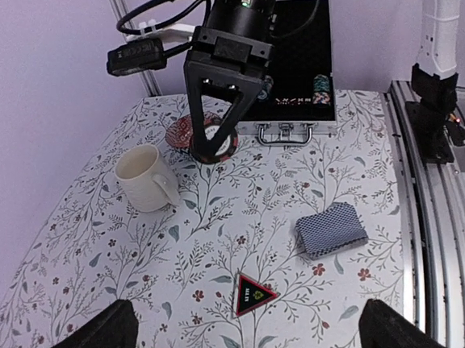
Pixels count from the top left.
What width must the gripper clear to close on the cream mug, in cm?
9.0

